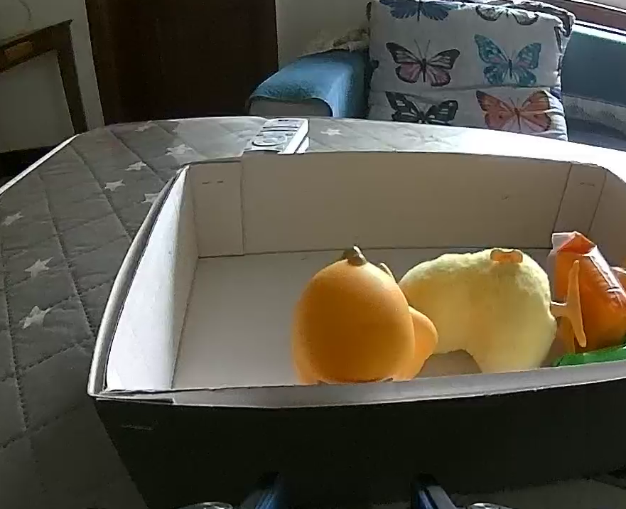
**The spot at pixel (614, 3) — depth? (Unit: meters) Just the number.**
2.00

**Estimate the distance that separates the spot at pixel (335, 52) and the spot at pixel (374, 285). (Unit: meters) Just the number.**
1.61

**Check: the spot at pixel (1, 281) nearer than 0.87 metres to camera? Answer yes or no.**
yes

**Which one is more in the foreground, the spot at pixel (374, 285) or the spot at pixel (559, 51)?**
spot at pixel (374, 285)

